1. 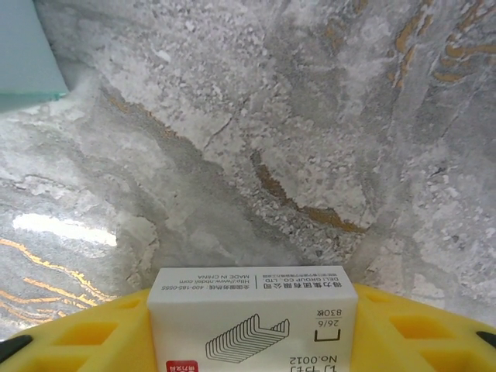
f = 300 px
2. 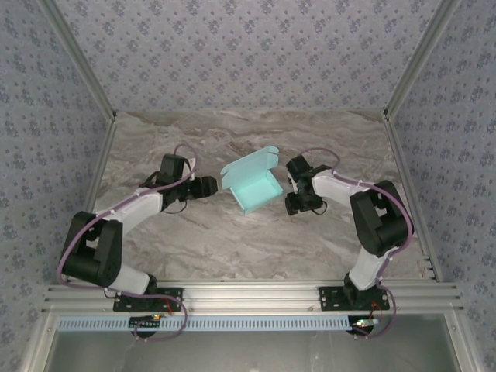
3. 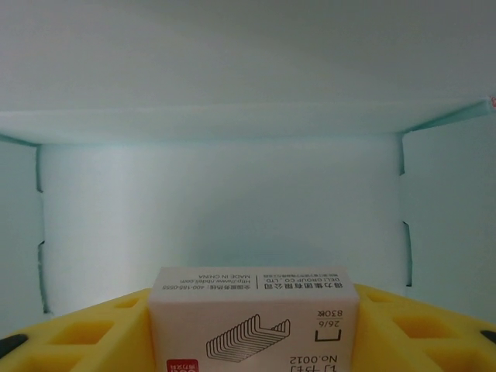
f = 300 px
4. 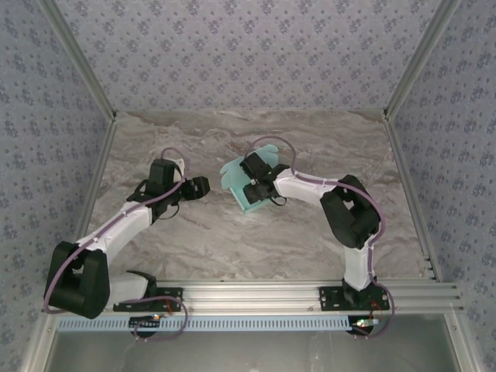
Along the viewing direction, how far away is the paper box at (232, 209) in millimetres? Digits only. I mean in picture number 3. 116
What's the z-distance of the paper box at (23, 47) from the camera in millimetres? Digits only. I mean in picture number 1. 72
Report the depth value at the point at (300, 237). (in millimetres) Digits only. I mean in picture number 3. 121
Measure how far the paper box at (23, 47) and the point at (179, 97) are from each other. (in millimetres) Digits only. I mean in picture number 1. 39
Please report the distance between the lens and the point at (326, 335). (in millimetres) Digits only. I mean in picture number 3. 75
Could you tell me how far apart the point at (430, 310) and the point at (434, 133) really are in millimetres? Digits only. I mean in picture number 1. 45
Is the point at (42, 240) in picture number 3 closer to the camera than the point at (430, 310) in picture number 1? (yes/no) No.
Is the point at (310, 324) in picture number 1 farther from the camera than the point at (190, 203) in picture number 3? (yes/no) No.
